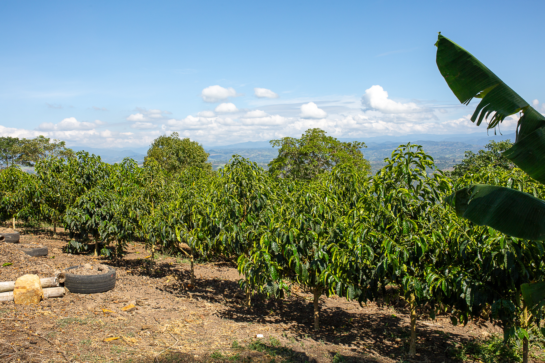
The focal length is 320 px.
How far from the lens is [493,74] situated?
4.27 meters

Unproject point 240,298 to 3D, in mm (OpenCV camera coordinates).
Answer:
(-1004, 3730, 10203)

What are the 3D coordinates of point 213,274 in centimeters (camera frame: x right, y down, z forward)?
(-232, 364, 1253)

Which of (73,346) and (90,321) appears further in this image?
(90,321)

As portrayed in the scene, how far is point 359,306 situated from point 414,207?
18.3 feet

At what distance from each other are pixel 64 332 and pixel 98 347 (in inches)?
38.7

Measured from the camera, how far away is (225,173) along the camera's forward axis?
330 inches

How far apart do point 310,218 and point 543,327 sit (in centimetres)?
387

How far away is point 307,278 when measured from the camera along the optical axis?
6324 mm

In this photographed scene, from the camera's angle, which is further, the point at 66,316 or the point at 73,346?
the point at 66,316

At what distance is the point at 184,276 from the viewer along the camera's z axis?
12.1 m

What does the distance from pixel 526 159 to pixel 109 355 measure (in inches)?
278

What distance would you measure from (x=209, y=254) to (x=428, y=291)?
19.6 ft

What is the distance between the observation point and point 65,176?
40.5 ft

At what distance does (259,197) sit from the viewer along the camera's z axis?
310 inches

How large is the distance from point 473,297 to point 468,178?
10.7 feet

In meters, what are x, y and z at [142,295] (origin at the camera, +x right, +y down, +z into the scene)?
(-3.90, 3.42, 9.60)

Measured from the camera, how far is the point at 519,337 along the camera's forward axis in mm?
4699

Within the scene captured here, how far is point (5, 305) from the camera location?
714cm

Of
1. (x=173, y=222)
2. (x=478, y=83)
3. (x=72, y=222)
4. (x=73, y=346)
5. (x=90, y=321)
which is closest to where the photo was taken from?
(x=478, y=83)

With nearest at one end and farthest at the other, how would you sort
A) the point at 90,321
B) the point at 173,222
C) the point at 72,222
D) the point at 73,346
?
1. the point at 73,346
2. the point at 90,321
3. the point at 173,222
4. the point at 72,222

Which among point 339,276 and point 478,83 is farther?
point 339,276

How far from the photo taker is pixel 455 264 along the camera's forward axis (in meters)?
5.45
